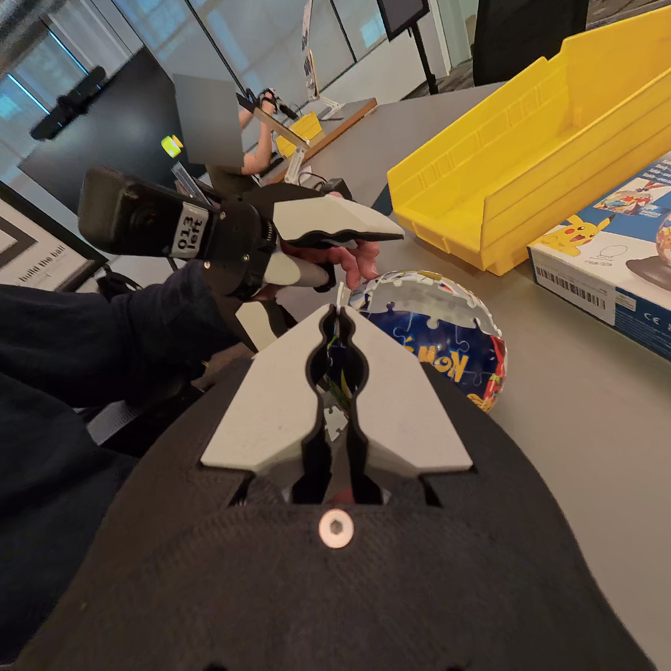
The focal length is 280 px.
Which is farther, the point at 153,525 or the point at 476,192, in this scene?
the point at 476,192

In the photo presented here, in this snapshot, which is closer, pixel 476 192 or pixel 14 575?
pixel 14 575

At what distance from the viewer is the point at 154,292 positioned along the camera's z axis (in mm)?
355

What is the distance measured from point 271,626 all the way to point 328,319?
95mm

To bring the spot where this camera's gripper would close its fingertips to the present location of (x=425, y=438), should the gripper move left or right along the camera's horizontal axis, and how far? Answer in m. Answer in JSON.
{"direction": "right", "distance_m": 0.022}

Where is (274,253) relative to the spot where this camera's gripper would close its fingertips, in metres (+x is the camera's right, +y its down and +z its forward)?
(-0.048, -0.050, 0.069)

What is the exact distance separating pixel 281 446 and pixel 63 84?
18.248 feet

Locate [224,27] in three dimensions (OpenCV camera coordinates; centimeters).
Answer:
(-136.8, -380.2, 347.1)

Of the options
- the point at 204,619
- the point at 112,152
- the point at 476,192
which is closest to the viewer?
the point at 204,619

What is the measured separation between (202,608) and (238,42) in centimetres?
529.5

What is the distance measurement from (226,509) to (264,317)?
0.165 metres

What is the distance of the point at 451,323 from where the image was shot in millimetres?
158

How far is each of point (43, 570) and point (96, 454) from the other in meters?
0.092

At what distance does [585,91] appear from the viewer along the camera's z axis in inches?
14.75

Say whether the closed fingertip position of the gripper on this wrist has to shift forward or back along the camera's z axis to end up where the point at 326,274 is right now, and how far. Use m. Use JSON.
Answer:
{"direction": "forward", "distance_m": 0.130}

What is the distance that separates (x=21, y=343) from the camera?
11.33 inches

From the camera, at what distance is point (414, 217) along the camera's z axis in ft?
1.261

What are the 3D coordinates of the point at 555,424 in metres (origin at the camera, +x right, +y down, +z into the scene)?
(0.155, 0.063, 0.199)

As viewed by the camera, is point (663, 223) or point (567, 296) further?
point (567, 296)

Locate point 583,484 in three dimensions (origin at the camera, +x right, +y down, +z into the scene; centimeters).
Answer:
(15.2, 9.1, 17.2)

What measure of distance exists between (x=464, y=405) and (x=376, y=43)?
5522 mm

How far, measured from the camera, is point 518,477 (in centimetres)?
6.2

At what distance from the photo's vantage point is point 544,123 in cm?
40.6

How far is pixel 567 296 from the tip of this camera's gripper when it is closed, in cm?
22.2

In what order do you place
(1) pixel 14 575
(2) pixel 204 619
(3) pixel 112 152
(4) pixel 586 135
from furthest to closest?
(3) pixel 112 152 → (4) pixel 586 135 → (1) pixel 14 575 → (2) pixel 204 619

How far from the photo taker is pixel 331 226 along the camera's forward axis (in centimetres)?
17.7

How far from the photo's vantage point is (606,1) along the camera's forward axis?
251.9cm
